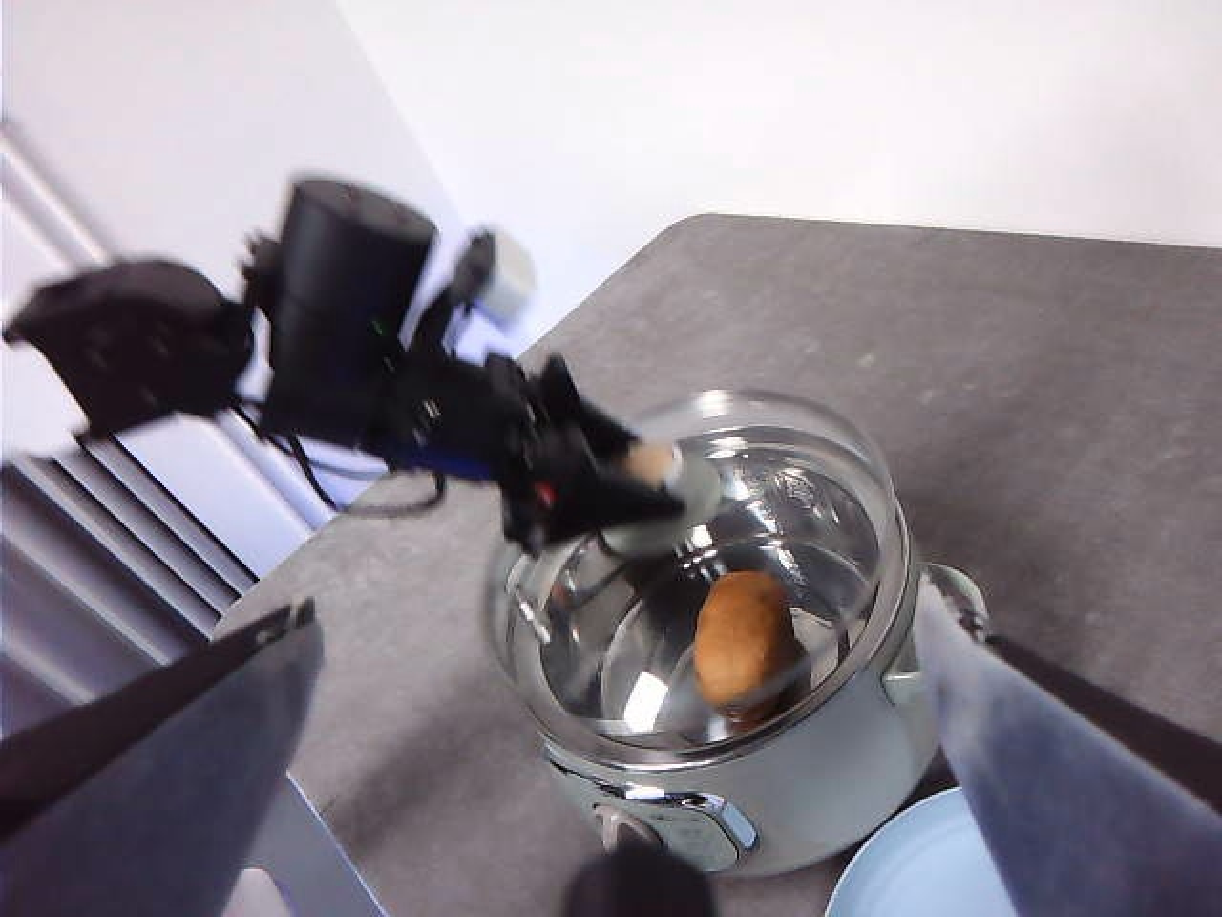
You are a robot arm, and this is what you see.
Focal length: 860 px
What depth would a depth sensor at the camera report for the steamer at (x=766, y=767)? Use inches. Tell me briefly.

15.8 inches.

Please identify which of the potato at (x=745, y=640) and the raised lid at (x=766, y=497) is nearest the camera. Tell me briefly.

The potato, I think.

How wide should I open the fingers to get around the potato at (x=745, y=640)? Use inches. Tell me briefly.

2.5 inches wide.

